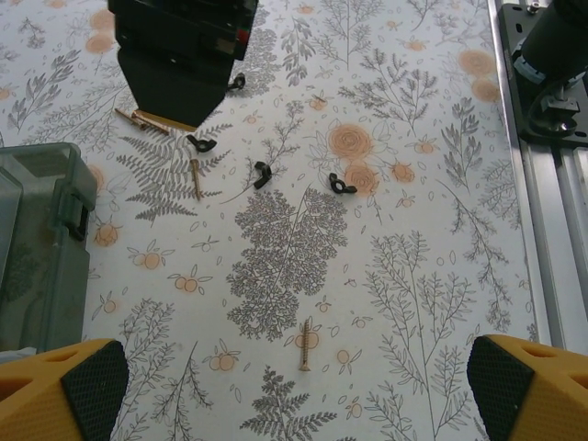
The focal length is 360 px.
Operator: What's the range from the camera to the point at x=238, y=188? (in mm)
Robot: 306
Operator: Measure how far the point at x=286, y=312 and the point at x=364, y=119 are from each other. (in mm)
Robot: 196
Operator: What's the camera's distance to the point at x=311, y=83? (in mm)
Robot: 364
Operator: Of the point at x=286, y=312 and the point at x=364, y=119, which sits deeper in the scene?
Robot: point at x=364, y=119
Operator: Along the viewing direction, how far away is the point at x=490, y=303? (in mm)
Robot: 269
Operator: Q: distance between the point at x=490, y=303 and the point at x=326, y=312? (in mm)
Robot: 124
Operator: What depth would a depth sensor at the camera report for the point at x=326, y=312? (in mm)
Robot: 262
